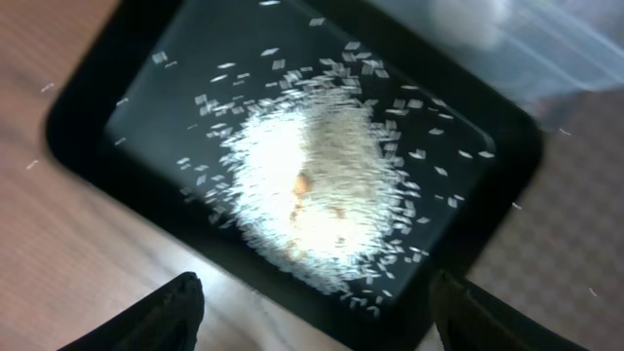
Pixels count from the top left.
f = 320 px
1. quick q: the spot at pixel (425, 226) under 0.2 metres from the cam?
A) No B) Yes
A
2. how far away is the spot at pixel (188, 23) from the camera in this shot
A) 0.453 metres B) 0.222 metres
B
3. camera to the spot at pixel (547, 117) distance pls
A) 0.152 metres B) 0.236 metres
B
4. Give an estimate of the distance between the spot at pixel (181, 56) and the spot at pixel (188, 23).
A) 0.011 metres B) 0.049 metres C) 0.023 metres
C
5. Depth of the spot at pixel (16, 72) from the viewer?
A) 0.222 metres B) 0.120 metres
A
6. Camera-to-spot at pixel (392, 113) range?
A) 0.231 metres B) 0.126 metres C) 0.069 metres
A
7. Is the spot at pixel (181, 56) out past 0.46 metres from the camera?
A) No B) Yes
A
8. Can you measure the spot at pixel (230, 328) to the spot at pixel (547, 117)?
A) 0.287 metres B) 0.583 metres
A
